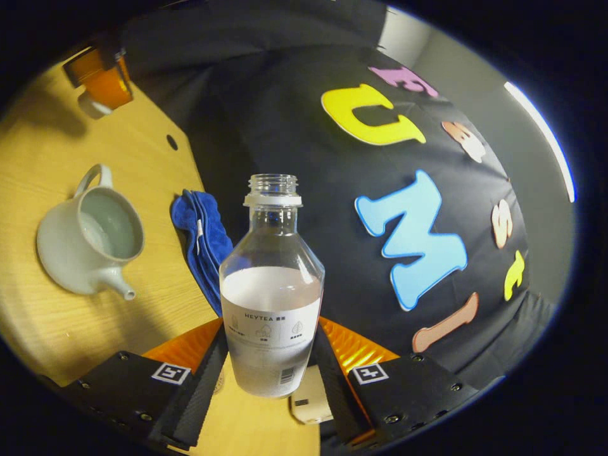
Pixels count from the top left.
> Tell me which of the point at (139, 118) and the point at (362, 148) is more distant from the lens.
point at (362, 148)
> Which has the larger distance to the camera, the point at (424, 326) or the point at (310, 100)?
point at (310, 100)
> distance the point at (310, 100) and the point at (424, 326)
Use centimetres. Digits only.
83.7
